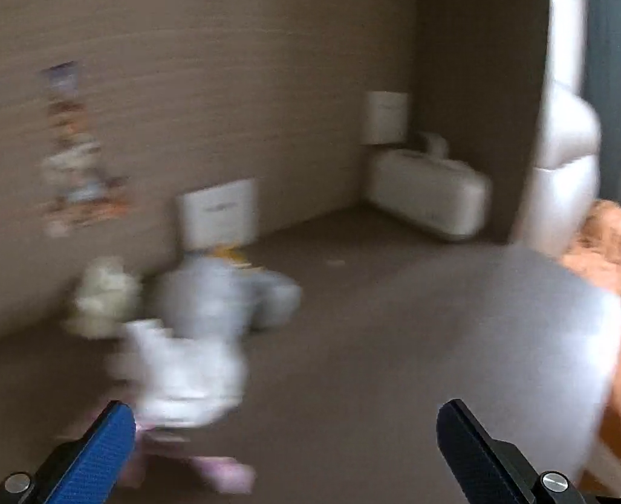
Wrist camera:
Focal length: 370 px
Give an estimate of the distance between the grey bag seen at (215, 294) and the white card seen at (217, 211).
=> ~15.5 centimeters
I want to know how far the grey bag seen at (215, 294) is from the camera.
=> ~28.0 centimeters
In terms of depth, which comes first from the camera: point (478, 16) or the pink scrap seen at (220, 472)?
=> the pink scrap seen at (220, 472)
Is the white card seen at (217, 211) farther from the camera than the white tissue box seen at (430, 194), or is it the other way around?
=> the white tissue box
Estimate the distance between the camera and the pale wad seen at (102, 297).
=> ~27.9 centimeters
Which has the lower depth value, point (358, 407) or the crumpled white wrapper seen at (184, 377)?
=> the crumpled white wrapper seen at (184, 377)
